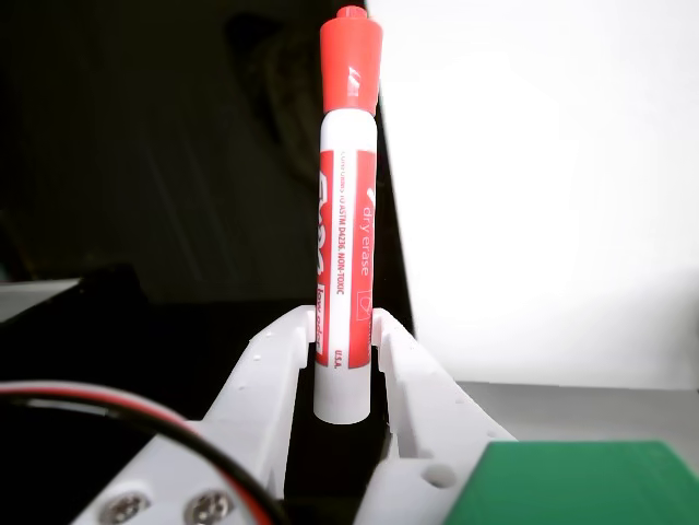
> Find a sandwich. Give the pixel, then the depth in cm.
There isn't a sandwich in this view.
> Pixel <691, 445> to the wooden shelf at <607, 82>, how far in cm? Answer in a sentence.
I don't see any wooden shelf in this image.
> So is pixel <493, 142> further from the camera than 29 cm, would you say?
no
